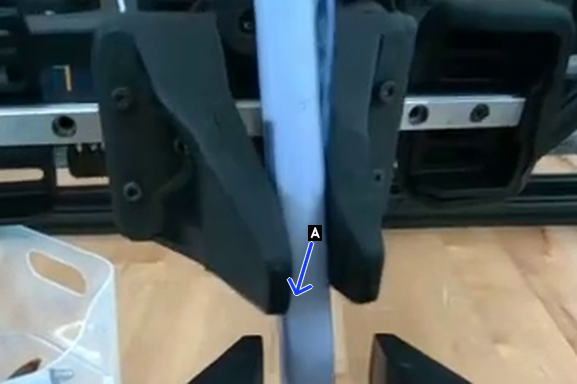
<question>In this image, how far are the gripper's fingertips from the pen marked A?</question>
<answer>Around 1.7 centimetres</answer>
